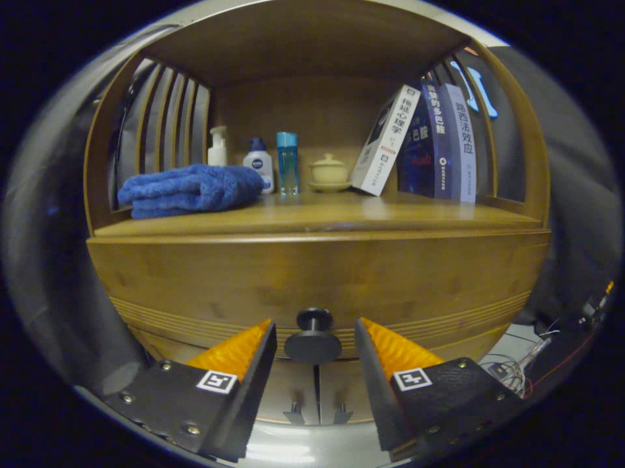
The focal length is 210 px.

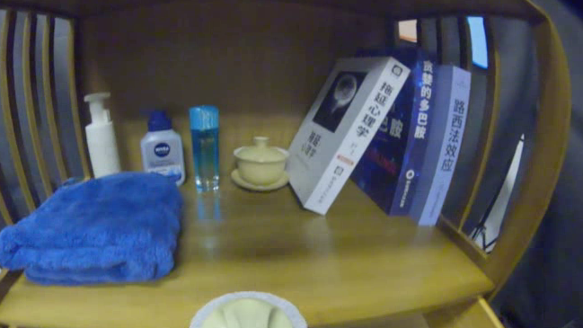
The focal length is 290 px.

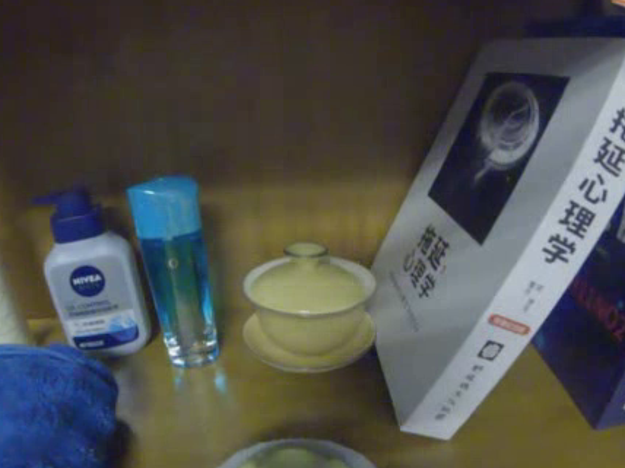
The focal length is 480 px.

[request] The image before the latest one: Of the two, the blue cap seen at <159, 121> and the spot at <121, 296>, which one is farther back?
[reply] blue cap seen at <159, 121>
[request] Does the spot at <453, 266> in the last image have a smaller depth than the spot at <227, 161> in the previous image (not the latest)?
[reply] yes
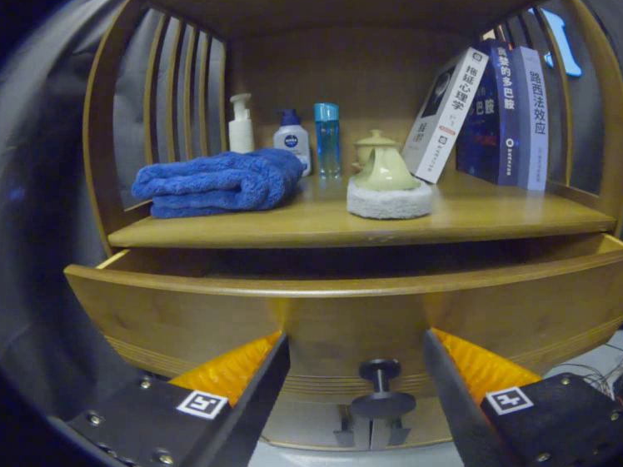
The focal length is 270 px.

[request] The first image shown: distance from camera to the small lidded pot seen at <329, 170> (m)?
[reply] 0.369
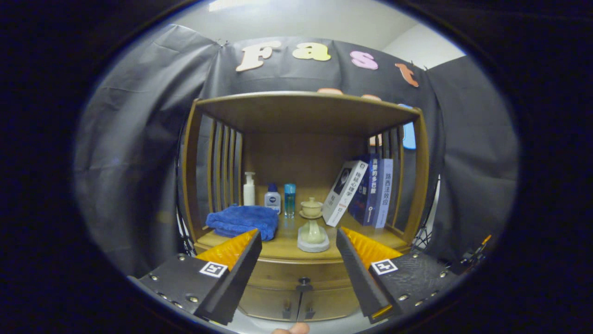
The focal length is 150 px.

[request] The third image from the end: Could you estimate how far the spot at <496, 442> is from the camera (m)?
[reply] 0.225
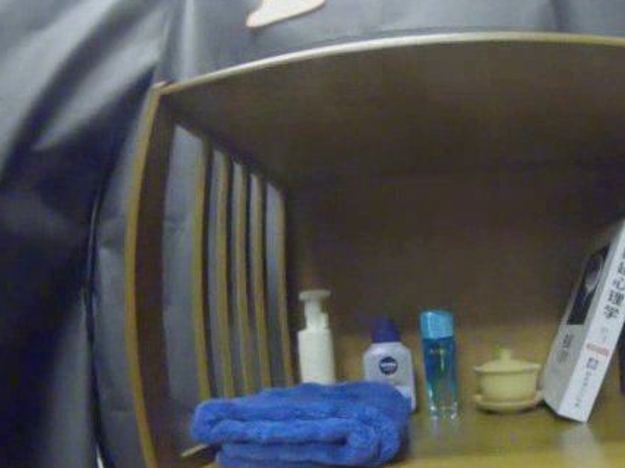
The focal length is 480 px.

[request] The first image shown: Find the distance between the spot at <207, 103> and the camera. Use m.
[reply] 0.390
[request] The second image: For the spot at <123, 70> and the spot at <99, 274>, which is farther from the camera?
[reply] spot at <123, 70>
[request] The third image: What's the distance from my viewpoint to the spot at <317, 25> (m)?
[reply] 0.307
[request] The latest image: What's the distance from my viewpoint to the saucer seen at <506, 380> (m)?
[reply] 0.476
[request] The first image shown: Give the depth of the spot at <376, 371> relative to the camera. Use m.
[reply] 0.075
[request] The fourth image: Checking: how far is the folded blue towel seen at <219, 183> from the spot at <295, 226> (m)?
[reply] 0.095
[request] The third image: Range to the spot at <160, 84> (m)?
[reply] 0.314
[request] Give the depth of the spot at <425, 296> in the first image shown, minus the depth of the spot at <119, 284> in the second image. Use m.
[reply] -0.060
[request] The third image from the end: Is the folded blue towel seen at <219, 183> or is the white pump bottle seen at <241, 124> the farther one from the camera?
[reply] white pump bottle
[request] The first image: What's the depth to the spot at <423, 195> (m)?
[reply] 0.342
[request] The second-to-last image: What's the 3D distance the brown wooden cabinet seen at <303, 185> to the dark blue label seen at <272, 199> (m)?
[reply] 0.148
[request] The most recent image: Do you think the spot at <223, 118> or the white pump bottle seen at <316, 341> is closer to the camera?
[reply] spot at <223, 118>
